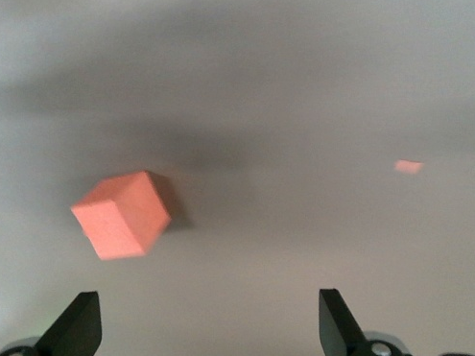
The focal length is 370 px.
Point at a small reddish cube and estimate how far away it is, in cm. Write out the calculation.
Position in the image: (122, 218)
Endpoints: (87, 235), (160, 199)
Span in the image = sqrt((160 - 87)^2 + (235 - 199)^2) = 81 px
Physical span ≈ 7.8 cm
Depth = focal length * physical span / span in the image = 370 * 7.8 / 81 = 35.6 cm
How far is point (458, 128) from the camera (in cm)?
29.3
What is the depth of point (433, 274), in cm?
35.7
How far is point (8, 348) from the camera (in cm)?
10.6
